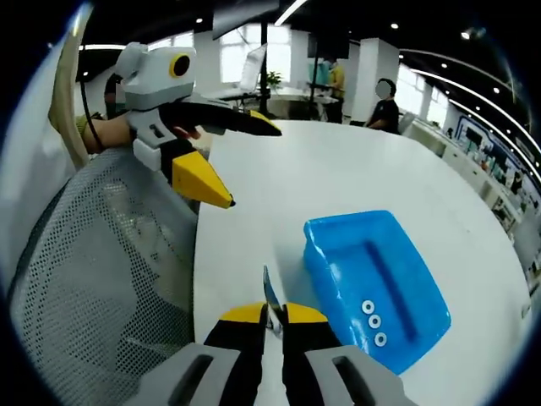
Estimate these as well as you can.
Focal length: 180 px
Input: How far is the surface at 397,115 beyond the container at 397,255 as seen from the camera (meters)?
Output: 1.166 meters
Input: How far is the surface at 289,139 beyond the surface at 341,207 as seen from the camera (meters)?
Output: 0.206 meters
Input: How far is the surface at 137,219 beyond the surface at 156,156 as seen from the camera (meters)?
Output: 0.064 meters
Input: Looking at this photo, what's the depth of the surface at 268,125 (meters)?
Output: 0.190 meters
